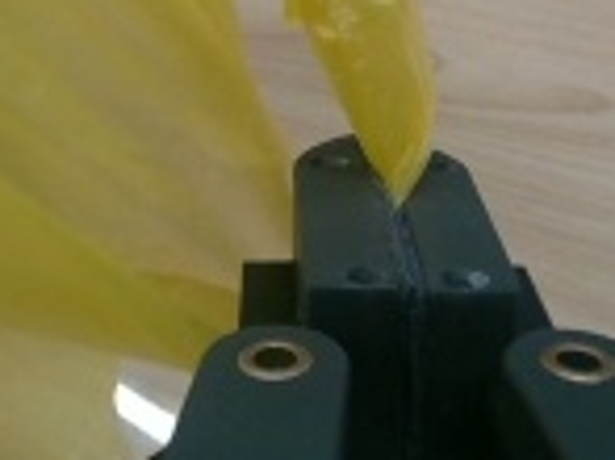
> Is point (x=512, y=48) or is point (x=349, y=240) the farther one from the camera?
Point (x=512, y=48)
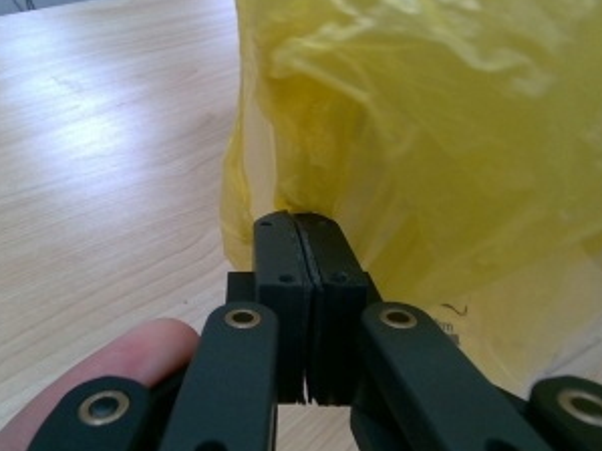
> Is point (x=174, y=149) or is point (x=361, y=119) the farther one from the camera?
Point (x=174, y=149)
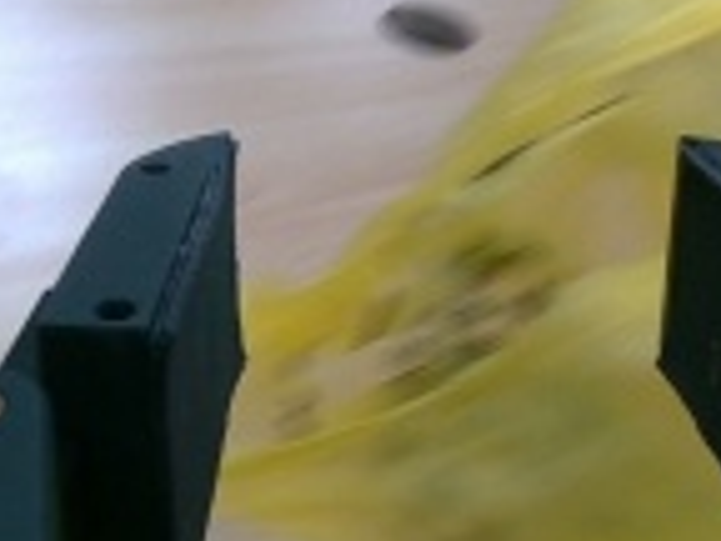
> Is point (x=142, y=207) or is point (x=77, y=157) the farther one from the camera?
Point (x=77, y=157)
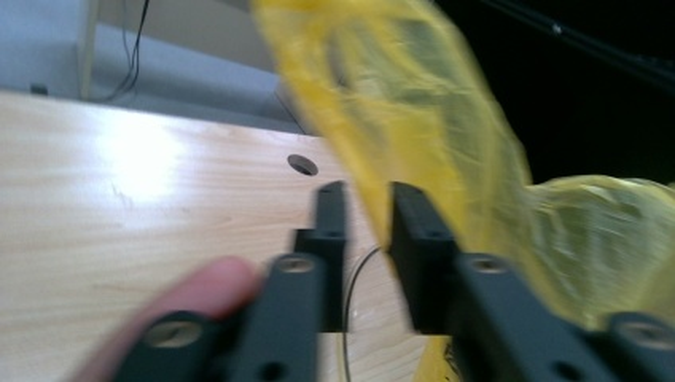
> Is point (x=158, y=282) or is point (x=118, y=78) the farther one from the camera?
Point (x=118, y=78)
